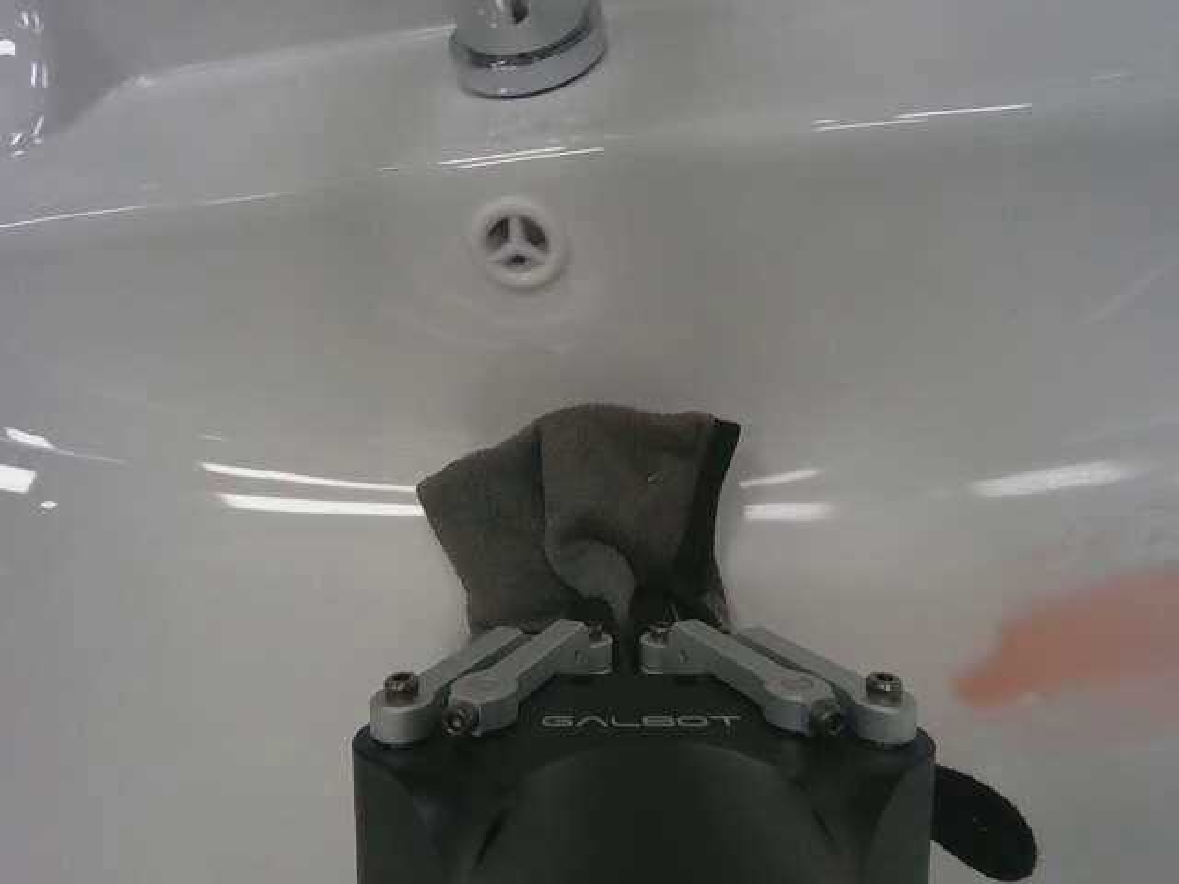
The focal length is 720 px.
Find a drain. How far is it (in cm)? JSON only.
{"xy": [518, 244], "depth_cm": 21.3}
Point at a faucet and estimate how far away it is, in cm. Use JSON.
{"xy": [513, 46], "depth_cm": 21.7}
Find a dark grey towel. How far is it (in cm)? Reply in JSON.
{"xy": [583, 516], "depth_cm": 20.6}
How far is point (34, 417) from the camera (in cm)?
27.4
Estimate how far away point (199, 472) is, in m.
0.274
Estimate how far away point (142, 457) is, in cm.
27.5
